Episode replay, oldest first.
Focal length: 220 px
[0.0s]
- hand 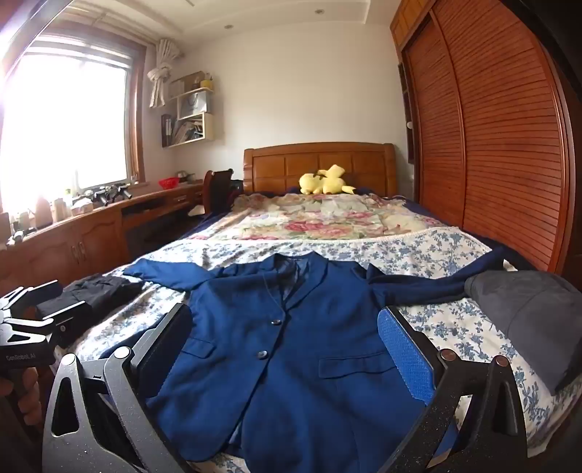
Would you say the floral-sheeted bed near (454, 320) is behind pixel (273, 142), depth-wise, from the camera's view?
no
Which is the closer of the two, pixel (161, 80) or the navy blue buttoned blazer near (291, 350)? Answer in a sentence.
Looking at pixel (161, 80) and the navy blue buttoned blazer near (291, 350), the camera sits closer to the navy blue buttoned blazer near (291, 350).
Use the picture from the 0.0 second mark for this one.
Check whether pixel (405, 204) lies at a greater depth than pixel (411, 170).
no
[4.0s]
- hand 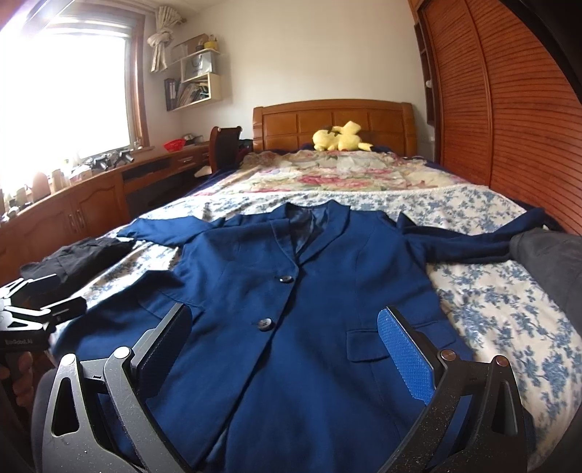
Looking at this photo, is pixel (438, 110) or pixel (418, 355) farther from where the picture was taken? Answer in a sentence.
Seen from the camera, of pixel (438, 110) and pixel (418, 355) the further one is pixel (438, 110).
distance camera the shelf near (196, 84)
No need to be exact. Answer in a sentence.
In camera coordinates, the shelf near (196, 84) has a depth of 167 centimeters.
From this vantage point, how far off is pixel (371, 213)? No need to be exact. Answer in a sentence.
The depth at pixel (371, 213) is 51 centimeters.
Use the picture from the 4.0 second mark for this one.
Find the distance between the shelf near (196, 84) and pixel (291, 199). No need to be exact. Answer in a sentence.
The distance of the shelf near (196, 84) from pixel (291, 199) is about 188 centimeters.
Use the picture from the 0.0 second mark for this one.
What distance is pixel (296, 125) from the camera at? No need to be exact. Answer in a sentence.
Pixel (296, 125) lies at roughly 197 centimeters from the camera.
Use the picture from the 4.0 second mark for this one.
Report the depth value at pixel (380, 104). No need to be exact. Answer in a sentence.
The camera sees pixel (380, 104) at a depth of 156 centimeters.
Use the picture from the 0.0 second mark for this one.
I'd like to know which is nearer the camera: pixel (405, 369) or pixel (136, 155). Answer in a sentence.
Of pixel (405, 369) and pixel (136, 155), the one in front from the camera's view is pixel (405, 369).
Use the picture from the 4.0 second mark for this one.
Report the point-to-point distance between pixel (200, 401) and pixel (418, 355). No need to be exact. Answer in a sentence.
Going straight from pixel (200, 401) to pixel (418, 355) covers 19 centimeters.
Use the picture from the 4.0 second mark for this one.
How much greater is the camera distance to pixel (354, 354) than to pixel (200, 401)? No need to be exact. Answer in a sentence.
Along the optical axis, pixel (354, 354) lies beyond pixel (200, 401) by 4 centimeters.
